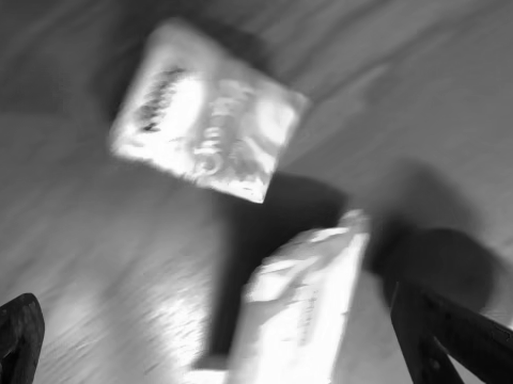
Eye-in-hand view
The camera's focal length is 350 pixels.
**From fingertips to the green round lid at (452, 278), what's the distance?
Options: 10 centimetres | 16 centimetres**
16 centimetres

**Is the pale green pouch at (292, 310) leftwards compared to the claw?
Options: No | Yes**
No

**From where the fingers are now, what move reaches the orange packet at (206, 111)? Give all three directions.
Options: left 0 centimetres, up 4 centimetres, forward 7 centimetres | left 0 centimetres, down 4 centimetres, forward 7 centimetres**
left 0 centimetres, up 4 centimetres, forward 7 centimetres

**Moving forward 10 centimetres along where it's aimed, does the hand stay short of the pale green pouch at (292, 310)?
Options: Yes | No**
No

